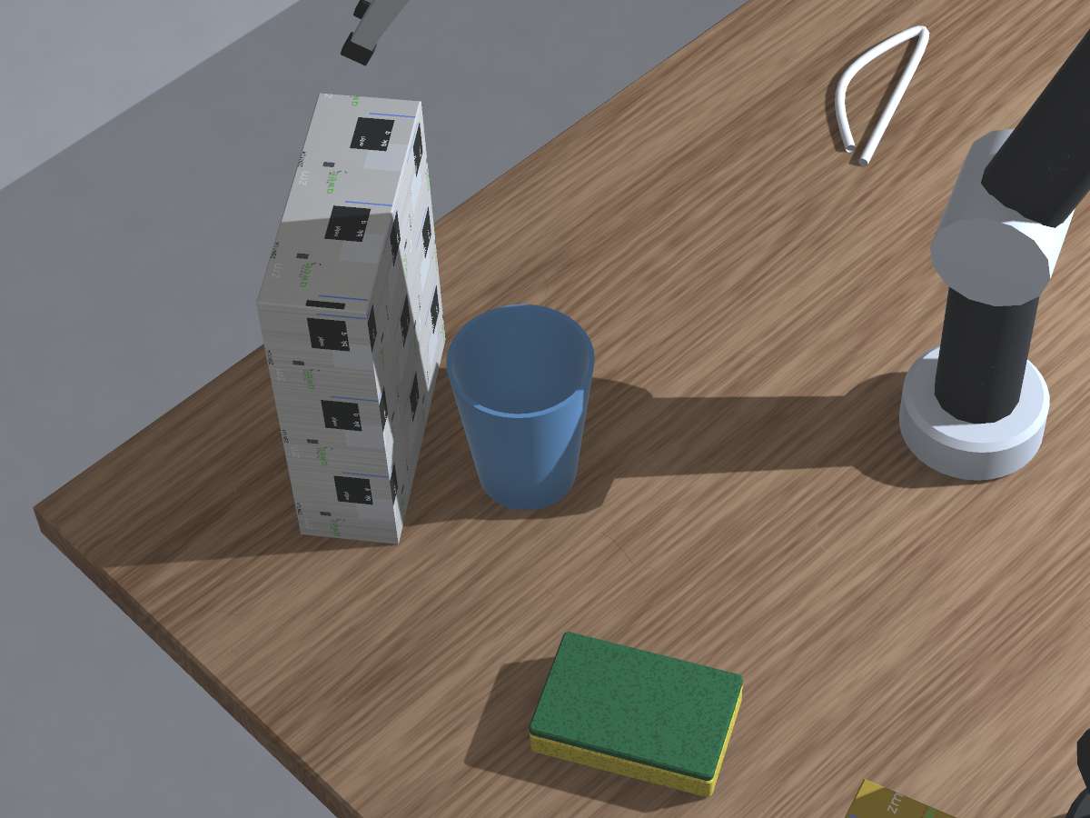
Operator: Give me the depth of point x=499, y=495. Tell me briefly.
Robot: The camera is 1.40 m from point x=499, y=495.
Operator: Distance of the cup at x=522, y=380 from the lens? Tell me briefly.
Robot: Around 1.41 m.
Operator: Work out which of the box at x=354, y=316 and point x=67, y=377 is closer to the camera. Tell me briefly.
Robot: It looks like the box at x=354, y=316 is nearer.
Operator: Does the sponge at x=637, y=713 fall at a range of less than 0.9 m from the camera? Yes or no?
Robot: No
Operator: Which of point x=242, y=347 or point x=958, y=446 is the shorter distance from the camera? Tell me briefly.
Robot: Closer: point x=958, y=446
